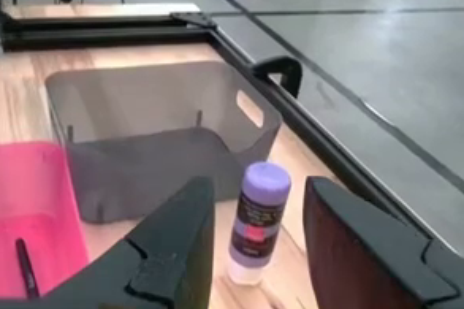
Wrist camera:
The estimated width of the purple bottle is 3 centimeters.
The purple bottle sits 36 centimeters from the camera.
